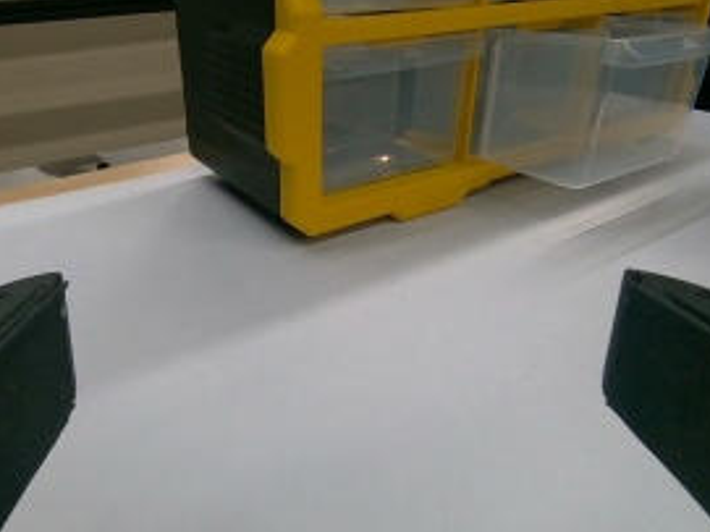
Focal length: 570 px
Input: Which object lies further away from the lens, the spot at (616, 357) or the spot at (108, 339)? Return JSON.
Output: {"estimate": "spot at (108, 339)"}
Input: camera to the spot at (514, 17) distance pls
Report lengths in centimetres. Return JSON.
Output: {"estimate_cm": 35.8}
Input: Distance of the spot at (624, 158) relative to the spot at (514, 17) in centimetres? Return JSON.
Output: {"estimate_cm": 10.6}
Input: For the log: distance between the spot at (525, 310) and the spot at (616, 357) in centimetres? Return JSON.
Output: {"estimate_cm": 18.9}
